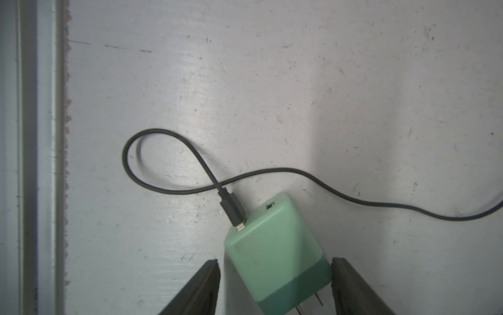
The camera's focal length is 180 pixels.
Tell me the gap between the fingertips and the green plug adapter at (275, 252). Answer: About 0.7in straight-line.
